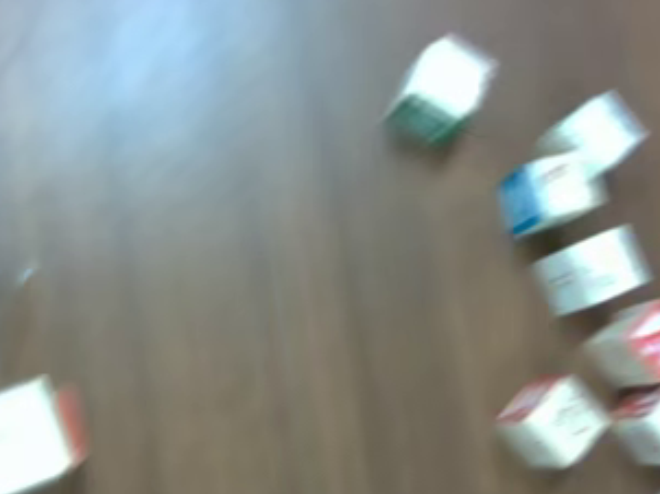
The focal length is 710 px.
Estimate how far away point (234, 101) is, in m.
0.338
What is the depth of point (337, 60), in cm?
35.2
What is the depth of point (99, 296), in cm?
31.3
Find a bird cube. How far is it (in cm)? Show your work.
Position in the image: (554, 422)
Edge pixels: (520, 454), (585, 389)
Apparent size = √((585 − 520)² + (454 − 389)²) = 92 px
True size ≈ 4.2 cm
Distance from the camera = focal length × true size / apparent size = 710 × 4.2 / 92 = 32.4 cm
